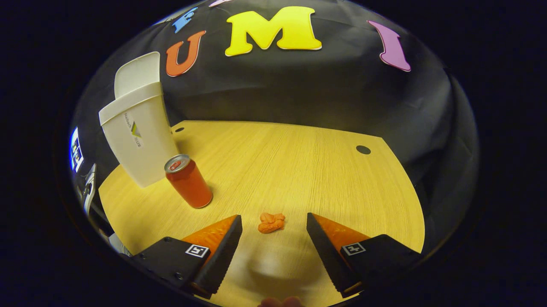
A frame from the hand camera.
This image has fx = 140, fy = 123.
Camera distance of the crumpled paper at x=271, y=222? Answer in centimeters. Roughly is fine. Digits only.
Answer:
18
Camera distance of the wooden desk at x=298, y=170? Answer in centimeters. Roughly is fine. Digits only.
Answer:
32
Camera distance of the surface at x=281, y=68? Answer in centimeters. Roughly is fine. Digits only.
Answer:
36
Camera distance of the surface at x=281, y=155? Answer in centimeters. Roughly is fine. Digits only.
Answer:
37
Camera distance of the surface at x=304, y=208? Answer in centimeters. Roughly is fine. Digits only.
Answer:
23
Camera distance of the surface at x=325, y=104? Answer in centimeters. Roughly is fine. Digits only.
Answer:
43
